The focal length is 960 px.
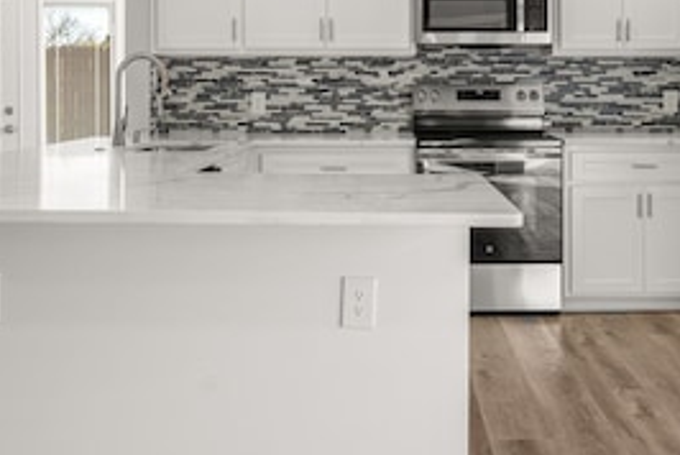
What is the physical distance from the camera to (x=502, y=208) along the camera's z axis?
198 cm

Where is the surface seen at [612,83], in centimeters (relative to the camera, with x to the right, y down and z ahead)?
(153, -81, 522)

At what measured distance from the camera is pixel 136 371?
2.36 m

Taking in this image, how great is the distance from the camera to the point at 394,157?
4782mm

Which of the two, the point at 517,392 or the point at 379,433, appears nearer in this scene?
the point at 379,433

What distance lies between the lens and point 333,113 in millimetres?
5323

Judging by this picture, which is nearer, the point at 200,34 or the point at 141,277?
the point at 141,277

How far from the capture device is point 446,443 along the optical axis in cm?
233

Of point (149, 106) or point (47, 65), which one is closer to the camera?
point (149, 106)

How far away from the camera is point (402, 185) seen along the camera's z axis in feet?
7.90

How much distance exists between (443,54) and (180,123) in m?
1.51

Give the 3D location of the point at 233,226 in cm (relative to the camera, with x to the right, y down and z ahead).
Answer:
(-25, -1, 229)

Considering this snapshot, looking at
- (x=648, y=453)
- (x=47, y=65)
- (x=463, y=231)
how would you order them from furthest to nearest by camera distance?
(x=47, y=65)
(x=648, y=453)
(x=463, y=231)

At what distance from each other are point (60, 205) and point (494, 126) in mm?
3378

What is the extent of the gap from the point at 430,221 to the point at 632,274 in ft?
10.2

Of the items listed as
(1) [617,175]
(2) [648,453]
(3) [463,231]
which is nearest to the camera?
(3) [463,231]

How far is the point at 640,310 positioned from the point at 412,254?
293 centimetres

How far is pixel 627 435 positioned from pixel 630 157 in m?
1.89

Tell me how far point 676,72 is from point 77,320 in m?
3.93

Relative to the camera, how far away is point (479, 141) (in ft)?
15.5

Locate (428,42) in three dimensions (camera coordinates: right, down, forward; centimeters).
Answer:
(46, -96, 486)

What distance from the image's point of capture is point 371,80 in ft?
17.3

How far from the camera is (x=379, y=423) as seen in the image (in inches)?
91.8
